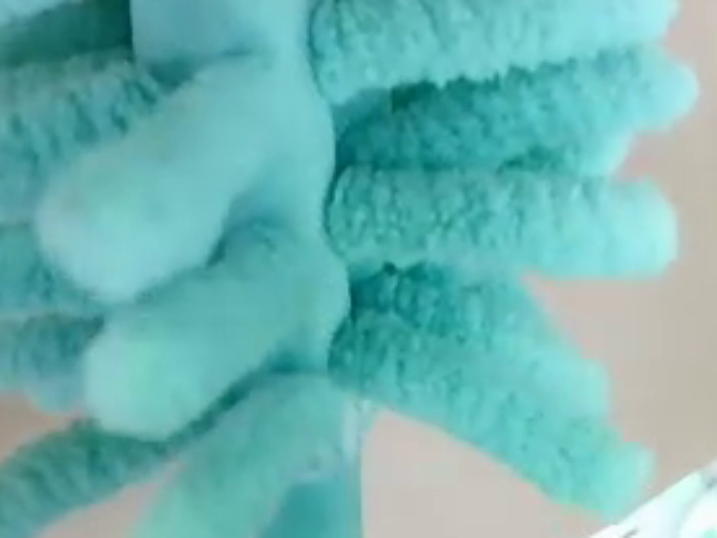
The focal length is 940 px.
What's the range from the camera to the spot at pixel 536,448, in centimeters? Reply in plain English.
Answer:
From the lens, the spot at pixel 536,448 is about 9.2 cm away.
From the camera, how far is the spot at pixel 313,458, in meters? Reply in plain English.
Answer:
Measured from the camera, the spot at pixel 313,458 is 0.093 m away.
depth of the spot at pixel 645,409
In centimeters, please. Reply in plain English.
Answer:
Looking through the camera, the spot at pixel 645,409 is about 39.6 cm away.
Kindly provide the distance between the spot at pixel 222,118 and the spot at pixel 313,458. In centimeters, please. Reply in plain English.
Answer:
The Euclidean distance from the spot at pixel 222,118 to the spot at pixel 313,458 measures 3.6 cm.
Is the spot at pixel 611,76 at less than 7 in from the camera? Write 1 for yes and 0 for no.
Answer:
1
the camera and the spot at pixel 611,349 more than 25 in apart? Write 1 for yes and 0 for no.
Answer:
0
